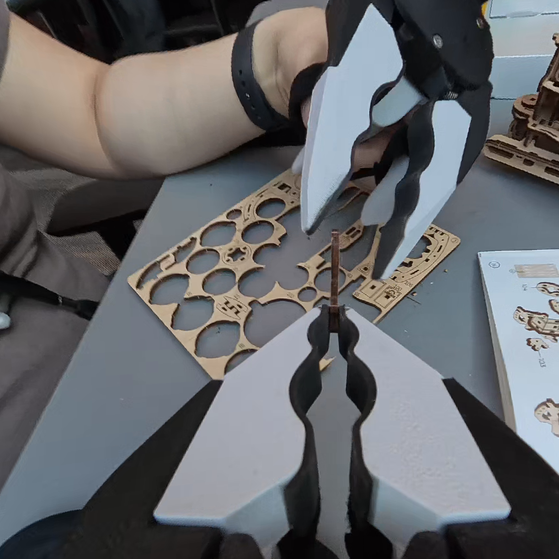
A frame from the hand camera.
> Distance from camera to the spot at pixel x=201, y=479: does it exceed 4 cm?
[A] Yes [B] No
A
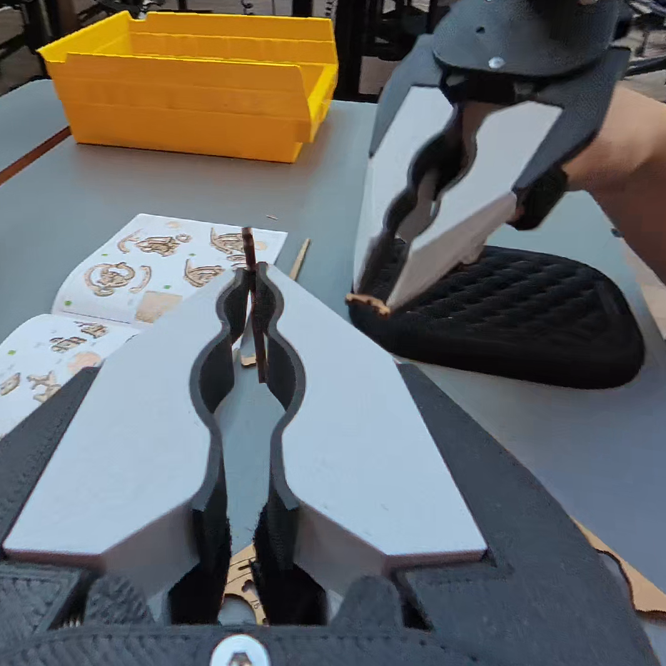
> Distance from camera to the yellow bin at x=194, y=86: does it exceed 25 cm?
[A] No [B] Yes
B
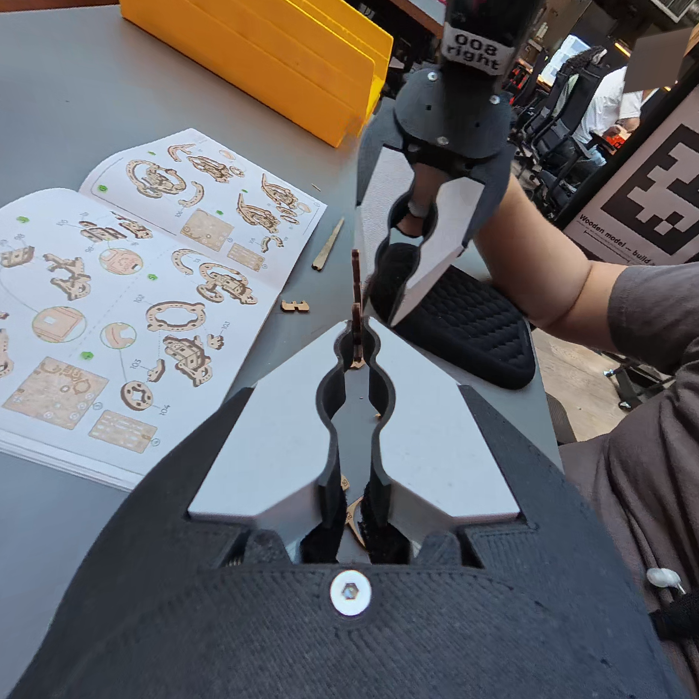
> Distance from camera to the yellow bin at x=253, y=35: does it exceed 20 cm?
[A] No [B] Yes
B
